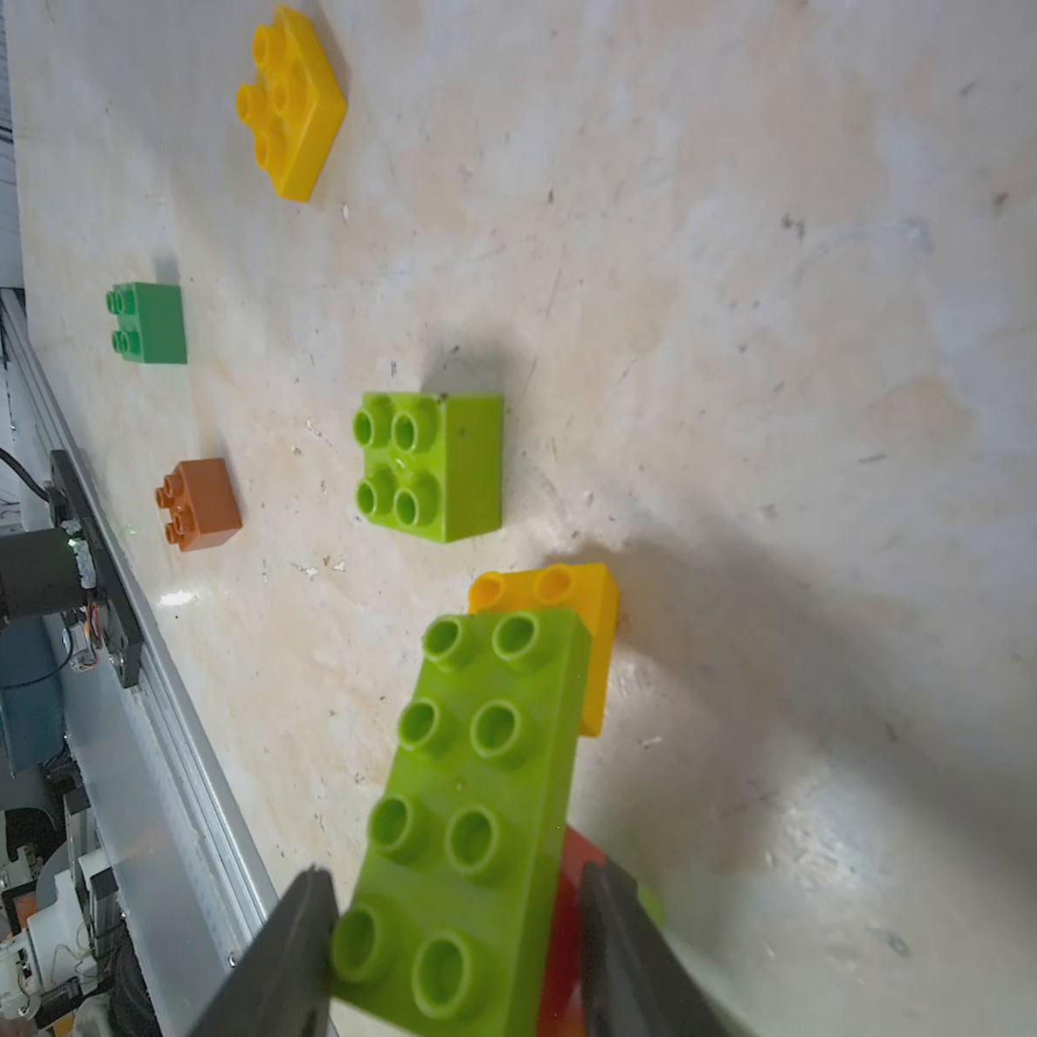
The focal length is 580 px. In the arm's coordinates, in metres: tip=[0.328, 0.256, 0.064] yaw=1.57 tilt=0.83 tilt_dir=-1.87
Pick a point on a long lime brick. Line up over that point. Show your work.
Long lime brick: at (477, 809)
Spot straight below the gripper: (465, 883)
Offset right in the image ~ 0.004 m
Offset up in the image ~ 0.017 m
Image right, in the arm's axes = (cos(yaw), sin(yaw)) = (cos(1.57), sin(1.57)) = (0.001, 1.000)
Image up, in the arm's axes = (-sin(yaw), cos(yaw)) = (-1.000, 0.001)
Move = offset right * image right + offset up * image up = 0.004 * (0.001, 1.000) + 0.017 * (-1.000, 0.001) = (-0.017, 0.004) m
New position = tip + move = (0.328, 0.256) + (-0.017, 0.004) = (0.311, 0.260) m
Distance to move = sqrt((-0.017)**2 + 0.004**2) = 0.017 m
Lined up before the move (within 0.02 m)? 0.017 < 0.02, so yes
